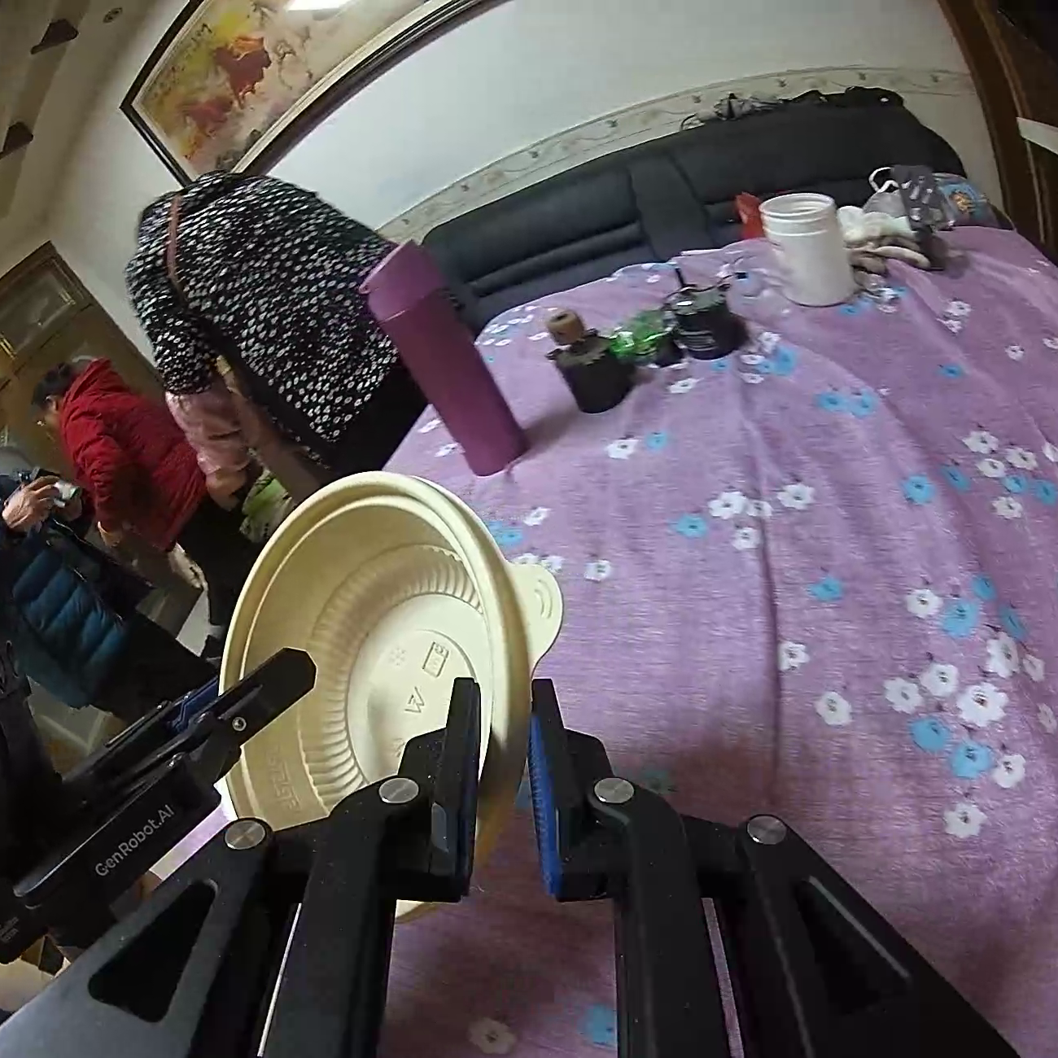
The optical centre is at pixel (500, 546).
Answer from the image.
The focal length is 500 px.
Q1. Suppose the camera sits at the origin with axes x right, y down, z forward. Where, in metres, is the purple flask?
A1. (-0.073, -0.223, 0.360)

